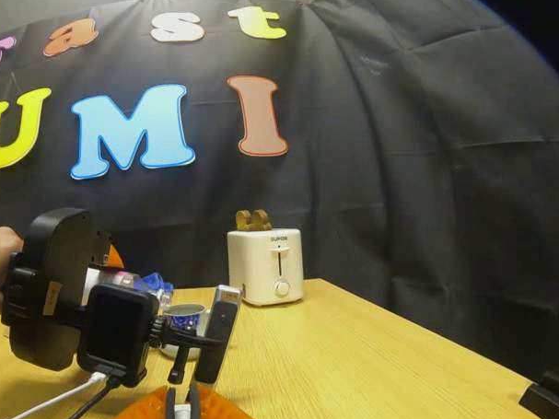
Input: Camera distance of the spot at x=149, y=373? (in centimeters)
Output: Close to 25.5 cm.
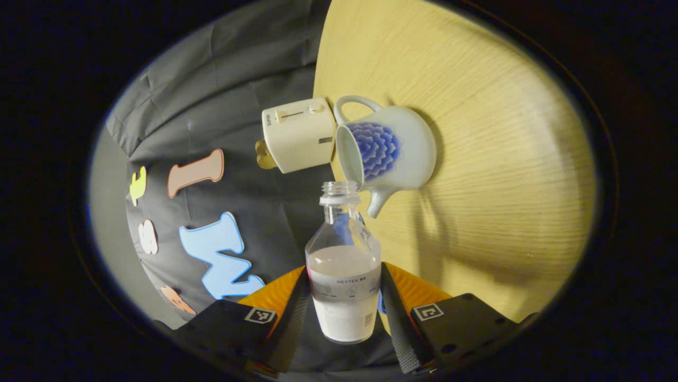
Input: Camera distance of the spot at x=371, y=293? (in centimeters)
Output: Close to 11.1 cm.
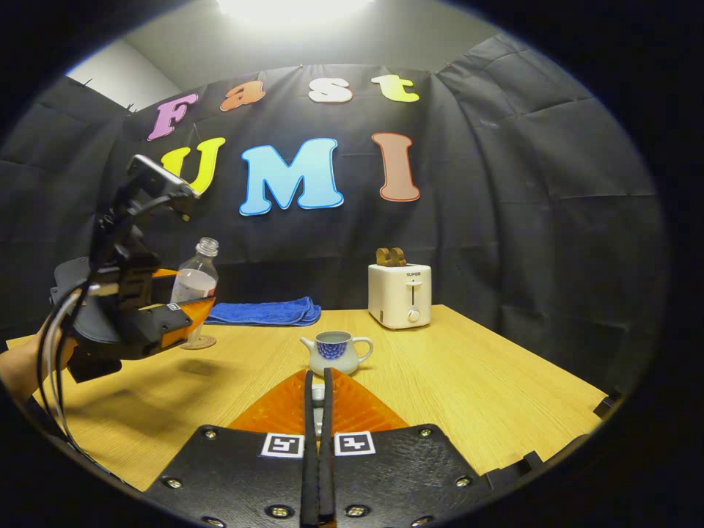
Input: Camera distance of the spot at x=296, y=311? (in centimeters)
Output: Close to 63.2 cm.
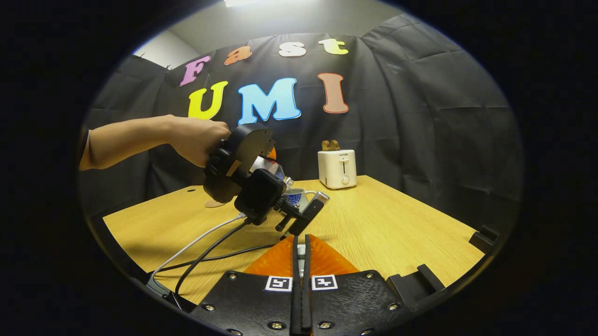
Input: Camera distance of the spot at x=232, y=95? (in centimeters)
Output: Close to 71.9 cm.
